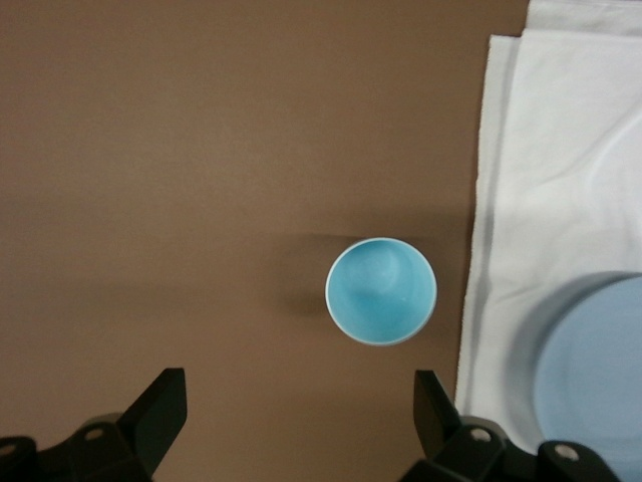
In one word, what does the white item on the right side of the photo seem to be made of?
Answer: Fabric
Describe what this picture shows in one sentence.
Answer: A robot gripper's black fingers hover over a brown surface with a small light blue cup, beside a white cloth with a blue plate on it.
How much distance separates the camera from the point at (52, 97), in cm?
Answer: 32.9 centimetres
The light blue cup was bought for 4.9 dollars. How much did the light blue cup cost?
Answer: The light blue cup cost 4.9 dollars.
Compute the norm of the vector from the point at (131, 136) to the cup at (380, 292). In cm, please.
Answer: 25.5 centimetres
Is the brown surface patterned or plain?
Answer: The brown surface is plain, with no printed pattern.
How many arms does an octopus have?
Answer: An octopus has eight arms.
